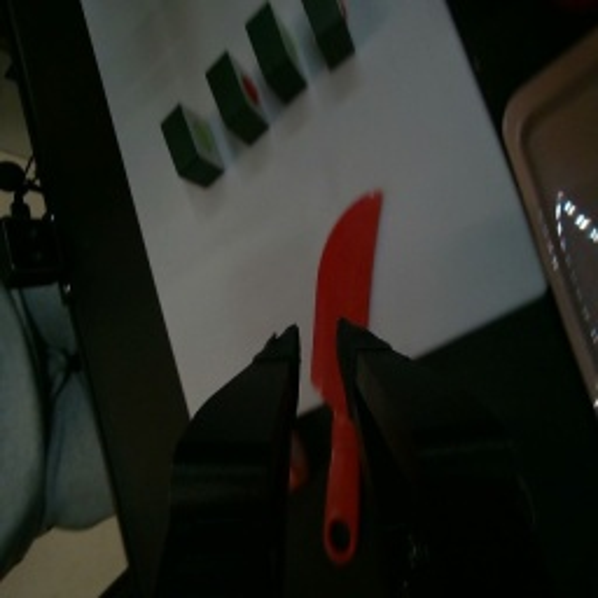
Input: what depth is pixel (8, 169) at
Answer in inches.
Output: 15.4 in.
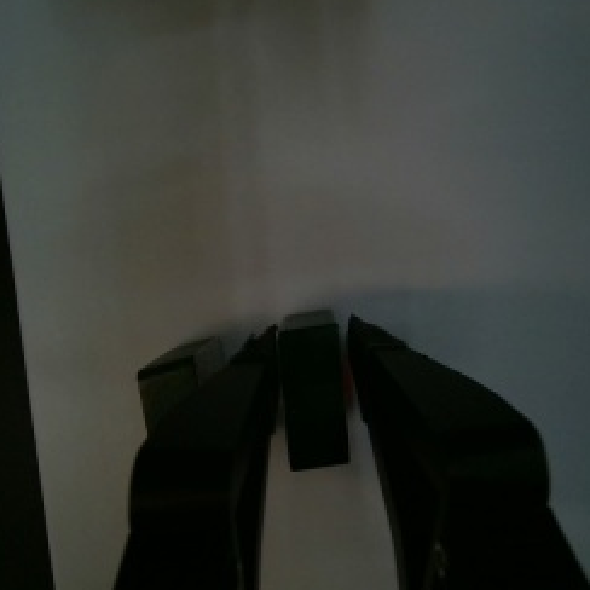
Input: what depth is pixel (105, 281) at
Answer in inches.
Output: 6.7 in.
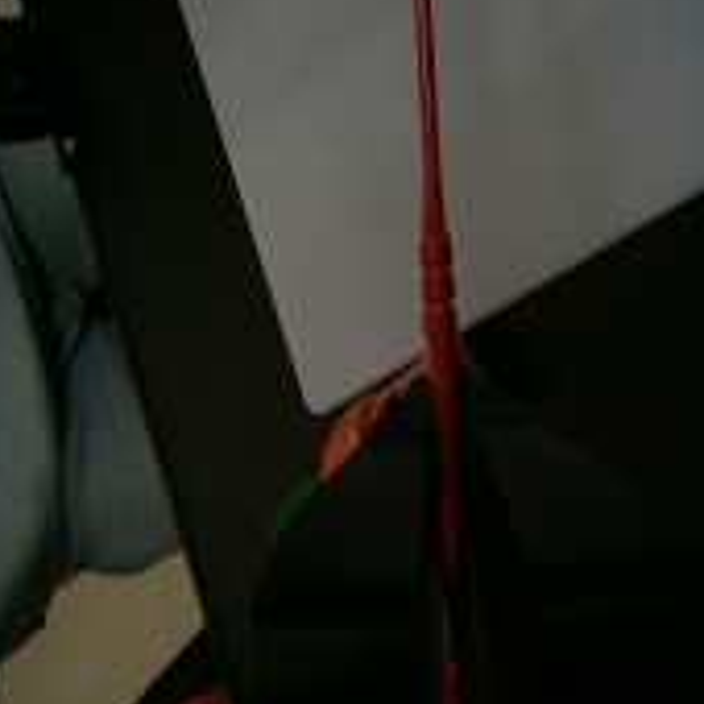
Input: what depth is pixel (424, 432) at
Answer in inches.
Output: 4.4 in.
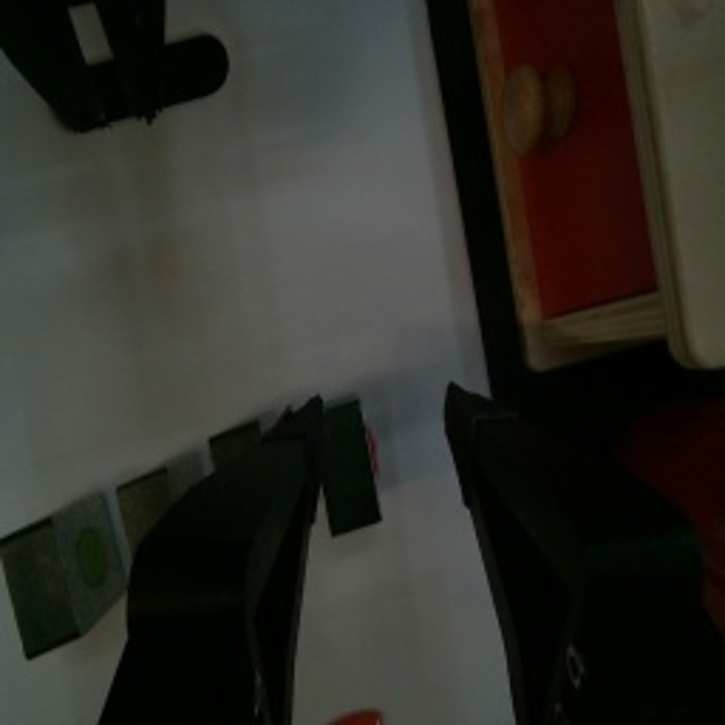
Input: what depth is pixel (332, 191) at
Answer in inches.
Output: 8.2 in.
